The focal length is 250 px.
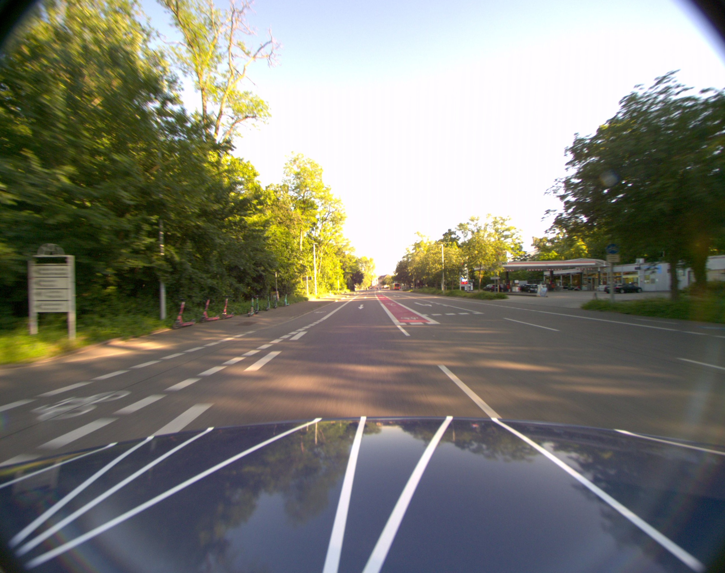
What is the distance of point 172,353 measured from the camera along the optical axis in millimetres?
7241

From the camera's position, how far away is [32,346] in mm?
6346

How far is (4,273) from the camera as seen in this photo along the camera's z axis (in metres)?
6.84

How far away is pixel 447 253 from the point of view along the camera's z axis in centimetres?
4029

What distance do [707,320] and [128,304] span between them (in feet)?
71.4

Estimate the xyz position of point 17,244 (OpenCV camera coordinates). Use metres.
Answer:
(-9.68, -1.24, 7.12)

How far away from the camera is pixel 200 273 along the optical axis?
1192 cm

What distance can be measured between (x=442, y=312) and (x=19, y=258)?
54.4 ft

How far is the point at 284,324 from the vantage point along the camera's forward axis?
12.7 metres

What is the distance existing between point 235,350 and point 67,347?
4.15 meters

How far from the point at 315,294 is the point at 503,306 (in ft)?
86.2

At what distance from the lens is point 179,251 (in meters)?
10.7

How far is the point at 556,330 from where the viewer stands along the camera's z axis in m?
8.50

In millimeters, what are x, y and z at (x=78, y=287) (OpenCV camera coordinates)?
(-9688, -52, 8627)

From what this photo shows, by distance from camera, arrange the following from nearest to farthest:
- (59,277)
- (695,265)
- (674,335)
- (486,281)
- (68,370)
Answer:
(68,370) → (59,277) → (674,335) → (695,265) → (486,281)

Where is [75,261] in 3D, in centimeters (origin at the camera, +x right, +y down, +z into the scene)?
(-847, -82, 747)

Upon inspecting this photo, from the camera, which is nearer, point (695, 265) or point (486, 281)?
point (695, 265)

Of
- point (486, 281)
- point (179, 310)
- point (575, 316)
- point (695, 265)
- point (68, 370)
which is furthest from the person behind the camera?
point (486, 281)

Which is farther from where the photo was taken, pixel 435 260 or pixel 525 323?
pixel 435 260

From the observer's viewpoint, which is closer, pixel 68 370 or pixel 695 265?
pixel 68 370

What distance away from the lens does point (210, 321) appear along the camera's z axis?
11.9m

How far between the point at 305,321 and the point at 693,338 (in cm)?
1367

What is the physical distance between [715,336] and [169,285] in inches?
720
